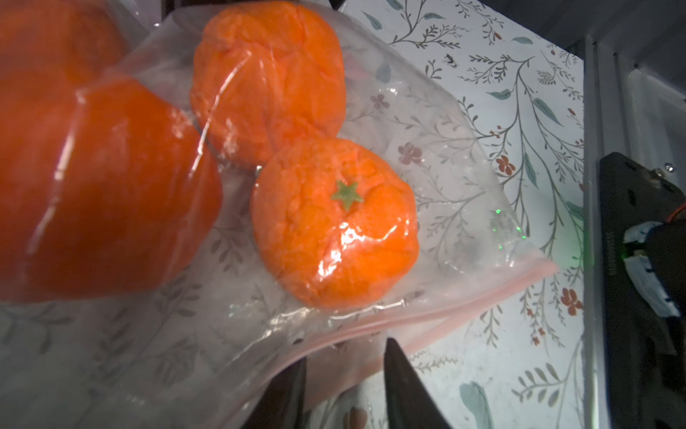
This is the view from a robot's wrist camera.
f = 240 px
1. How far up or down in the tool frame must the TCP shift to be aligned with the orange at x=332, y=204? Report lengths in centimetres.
5.3 cm up.
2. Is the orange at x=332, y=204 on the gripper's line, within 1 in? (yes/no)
No.
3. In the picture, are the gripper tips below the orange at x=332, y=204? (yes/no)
Yes.
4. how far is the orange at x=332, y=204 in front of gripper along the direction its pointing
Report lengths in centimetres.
Approx. 1.3 cm.
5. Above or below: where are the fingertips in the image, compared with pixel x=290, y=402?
Above.
